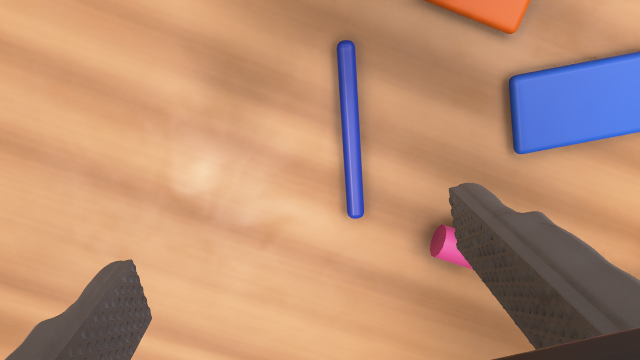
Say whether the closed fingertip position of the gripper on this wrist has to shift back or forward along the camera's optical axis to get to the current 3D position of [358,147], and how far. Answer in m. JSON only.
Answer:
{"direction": "forward", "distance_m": 0.105}

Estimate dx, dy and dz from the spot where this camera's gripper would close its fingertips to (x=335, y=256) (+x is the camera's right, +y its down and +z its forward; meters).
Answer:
(0.017, 0.020, 0.131)

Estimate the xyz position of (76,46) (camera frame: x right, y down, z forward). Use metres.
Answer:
(-0.127, -0.069, 0.273)

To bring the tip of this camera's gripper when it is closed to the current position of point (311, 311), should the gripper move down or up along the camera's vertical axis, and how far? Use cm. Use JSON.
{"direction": "down", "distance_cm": 5.5}

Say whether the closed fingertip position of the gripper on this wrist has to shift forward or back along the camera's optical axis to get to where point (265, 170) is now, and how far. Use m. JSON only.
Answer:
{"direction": "forward", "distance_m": 0.113}

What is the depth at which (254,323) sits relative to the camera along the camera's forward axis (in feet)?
1.065

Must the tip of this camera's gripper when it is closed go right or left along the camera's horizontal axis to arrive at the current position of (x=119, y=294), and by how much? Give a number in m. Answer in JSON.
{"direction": "left", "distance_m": 0.055}

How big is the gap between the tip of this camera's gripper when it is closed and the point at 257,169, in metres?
0.120

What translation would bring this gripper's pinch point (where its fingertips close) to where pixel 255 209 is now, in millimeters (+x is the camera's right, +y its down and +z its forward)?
(-29, -9, 120)

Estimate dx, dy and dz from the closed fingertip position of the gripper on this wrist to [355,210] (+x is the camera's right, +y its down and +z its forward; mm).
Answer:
(28, -9, 114)

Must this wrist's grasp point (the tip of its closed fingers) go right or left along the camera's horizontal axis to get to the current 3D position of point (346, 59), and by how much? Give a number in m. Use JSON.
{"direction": "right", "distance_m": 0.022}

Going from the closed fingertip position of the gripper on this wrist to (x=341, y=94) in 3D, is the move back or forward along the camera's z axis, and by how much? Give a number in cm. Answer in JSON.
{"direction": "forward", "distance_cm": 9.7}

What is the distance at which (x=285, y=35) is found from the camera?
276mm

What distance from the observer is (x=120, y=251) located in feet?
1.006

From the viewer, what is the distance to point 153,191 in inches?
11.70

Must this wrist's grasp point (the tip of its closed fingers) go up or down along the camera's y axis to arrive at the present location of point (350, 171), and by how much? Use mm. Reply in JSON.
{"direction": "up", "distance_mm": 31}

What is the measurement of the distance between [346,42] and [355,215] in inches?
3.77

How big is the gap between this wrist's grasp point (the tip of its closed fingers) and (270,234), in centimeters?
12.6
